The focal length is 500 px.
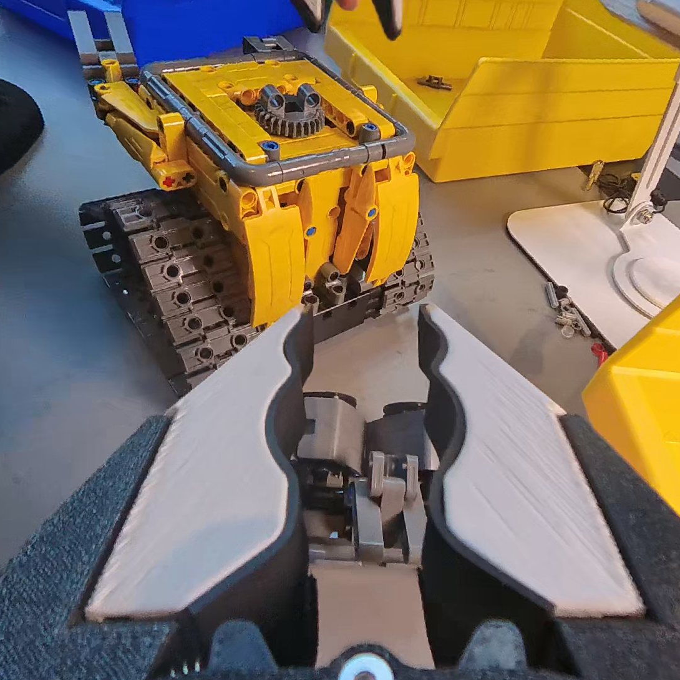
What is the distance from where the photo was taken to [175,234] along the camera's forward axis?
0.716 ft

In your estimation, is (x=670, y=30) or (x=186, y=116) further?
(x=670, y=30)

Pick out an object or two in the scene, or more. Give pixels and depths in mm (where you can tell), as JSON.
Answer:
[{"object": "white stand", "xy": [609, 253], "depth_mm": 384}, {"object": "yellow tracked brick model", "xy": [266, 175], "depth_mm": 185}, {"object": "small grey brick assembly", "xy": [362, 473]}]

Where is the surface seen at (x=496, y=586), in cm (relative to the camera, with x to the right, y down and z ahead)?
(2.1, 3.3, 6.4)

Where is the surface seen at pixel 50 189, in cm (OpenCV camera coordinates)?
(-18.4, -9.6, 34.4)

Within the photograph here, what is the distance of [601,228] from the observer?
40.7 cm

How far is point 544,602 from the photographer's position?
6.0 cm

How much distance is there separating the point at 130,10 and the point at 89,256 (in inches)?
9.12

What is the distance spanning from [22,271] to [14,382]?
7.7 cm

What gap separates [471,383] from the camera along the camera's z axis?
100mm

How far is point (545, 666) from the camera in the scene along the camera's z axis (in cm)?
6.2

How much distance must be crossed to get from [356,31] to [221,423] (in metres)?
0.51

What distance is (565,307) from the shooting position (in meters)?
0.33

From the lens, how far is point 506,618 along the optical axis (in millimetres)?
64

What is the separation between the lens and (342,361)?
0.28m

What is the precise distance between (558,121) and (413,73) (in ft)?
0.65
